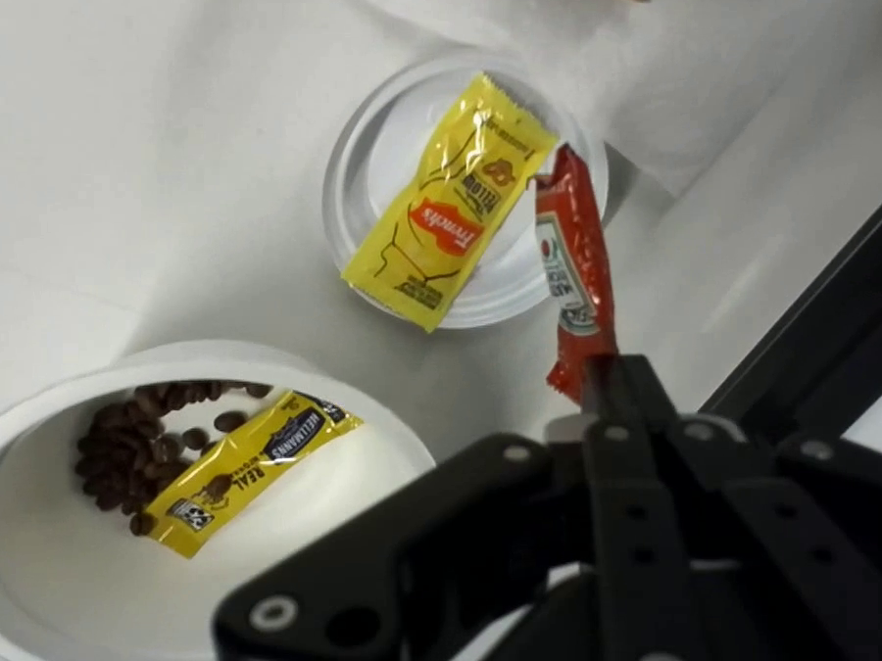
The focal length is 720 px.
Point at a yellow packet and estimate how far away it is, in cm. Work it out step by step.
Location: (246, 474)
Endpoints: (222, 437), (264, 490)
Span in pixels = sqrt((264 - 222)^2 + (490 - 437)^2) = 68 px
Physical span: about 2.4 cm
Depth = focal length * physical span / span in pixels = 720 * 2.4 / 68 = 25.4 cm
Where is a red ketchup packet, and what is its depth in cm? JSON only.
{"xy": [574, 259], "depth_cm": 17.1}
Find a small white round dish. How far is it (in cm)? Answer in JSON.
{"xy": [360, 152], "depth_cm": 21.8}
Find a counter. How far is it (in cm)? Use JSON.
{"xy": [35, 142], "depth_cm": 20.4}
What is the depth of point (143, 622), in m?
0.255
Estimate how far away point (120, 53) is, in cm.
19.7
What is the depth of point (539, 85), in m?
0.219
